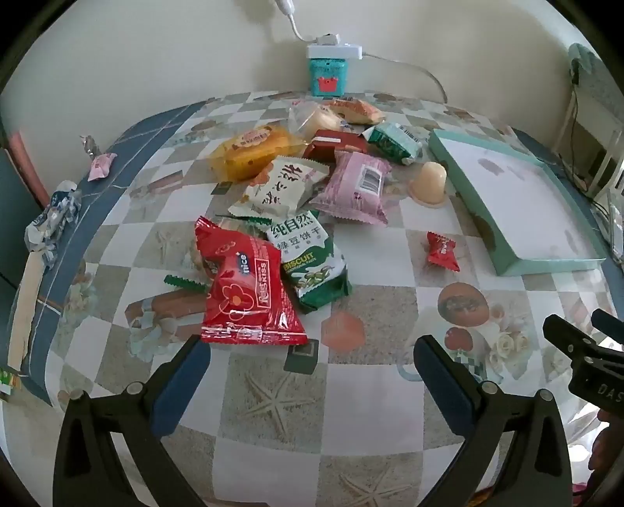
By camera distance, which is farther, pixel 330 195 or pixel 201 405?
pixel 330 195

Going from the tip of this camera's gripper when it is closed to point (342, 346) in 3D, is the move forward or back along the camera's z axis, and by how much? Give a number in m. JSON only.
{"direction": "forward", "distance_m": 0.023}

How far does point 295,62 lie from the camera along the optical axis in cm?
40.3

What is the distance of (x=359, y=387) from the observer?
137 millimetres

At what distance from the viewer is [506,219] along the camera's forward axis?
21.3cm

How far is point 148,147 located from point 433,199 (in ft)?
1.656

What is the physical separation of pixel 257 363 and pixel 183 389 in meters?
0.078

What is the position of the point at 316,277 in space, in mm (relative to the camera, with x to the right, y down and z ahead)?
(3, 6, 154)

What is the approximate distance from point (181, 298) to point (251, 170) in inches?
6.05

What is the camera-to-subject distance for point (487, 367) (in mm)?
135

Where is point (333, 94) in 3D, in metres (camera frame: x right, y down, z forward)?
(0.049, -0.376, 0.418)

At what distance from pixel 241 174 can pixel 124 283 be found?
172 mm

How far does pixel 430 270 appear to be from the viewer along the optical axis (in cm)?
18.3

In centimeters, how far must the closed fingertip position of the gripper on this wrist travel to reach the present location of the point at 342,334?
3.6

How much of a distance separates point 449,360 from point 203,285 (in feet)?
0.561

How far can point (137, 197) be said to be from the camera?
0.851 ft

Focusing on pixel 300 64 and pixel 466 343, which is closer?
pixel 466 343

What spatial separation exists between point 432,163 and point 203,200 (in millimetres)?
250

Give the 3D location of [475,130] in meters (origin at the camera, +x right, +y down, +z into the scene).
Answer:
(0.351, -0.294, 0.357)

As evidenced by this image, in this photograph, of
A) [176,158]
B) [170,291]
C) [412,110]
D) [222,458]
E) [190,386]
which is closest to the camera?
[190,386]

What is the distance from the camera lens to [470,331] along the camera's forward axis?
152 millimetres

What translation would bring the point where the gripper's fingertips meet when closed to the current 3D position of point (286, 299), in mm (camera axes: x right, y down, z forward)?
(-15, -16, 12)

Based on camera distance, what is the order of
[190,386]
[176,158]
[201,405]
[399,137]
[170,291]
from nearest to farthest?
[190,386], [201,405], [170,291], [399,137], [176,158]

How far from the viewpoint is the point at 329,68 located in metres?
0.357

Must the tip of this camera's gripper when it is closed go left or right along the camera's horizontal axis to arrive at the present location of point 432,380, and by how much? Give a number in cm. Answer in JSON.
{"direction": "right", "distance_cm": 5.2}

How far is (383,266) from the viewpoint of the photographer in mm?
187

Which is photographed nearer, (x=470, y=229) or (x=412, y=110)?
(x=470, y=229)
